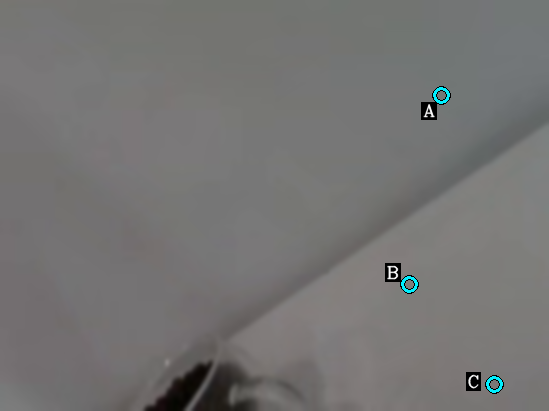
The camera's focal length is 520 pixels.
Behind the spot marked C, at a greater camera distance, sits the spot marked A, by 152mm.
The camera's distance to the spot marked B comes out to 372mm.
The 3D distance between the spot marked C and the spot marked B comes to 114mm.
